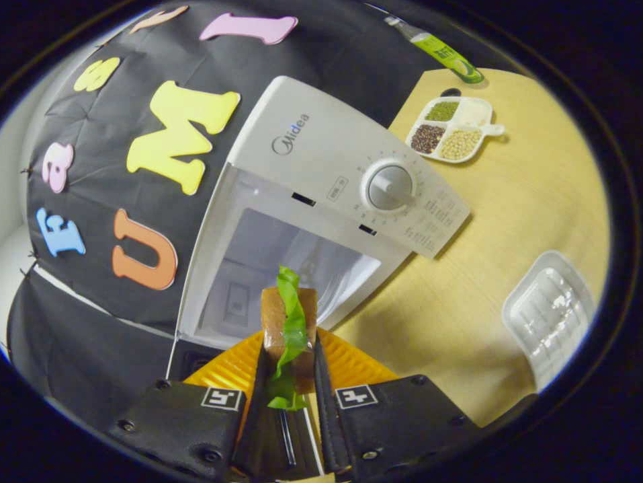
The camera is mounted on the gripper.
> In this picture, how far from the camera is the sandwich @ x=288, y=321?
The camera is 4.4 inches from the sandwich @ x=288, y=321.
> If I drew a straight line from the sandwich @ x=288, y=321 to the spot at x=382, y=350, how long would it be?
I get 8.8 inches.
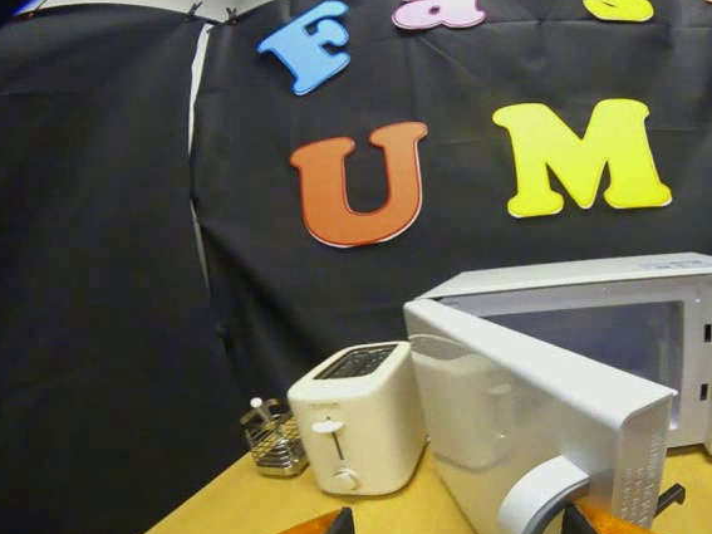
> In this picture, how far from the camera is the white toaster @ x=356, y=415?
The camera is 16.2 inches from the white toaster @ x=356, y=415.
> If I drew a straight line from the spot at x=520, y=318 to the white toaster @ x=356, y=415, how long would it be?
I get 8.6 inches.
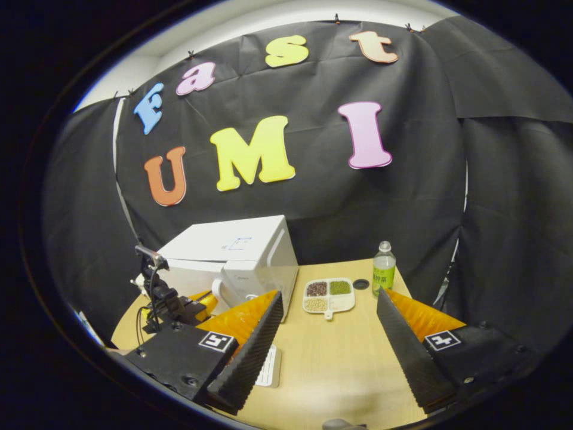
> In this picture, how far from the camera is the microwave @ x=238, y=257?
The camera is 17.2 inches from the microwave @ x=238, y=257.
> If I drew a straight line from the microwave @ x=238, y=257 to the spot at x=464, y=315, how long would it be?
I get 45.4 inches.
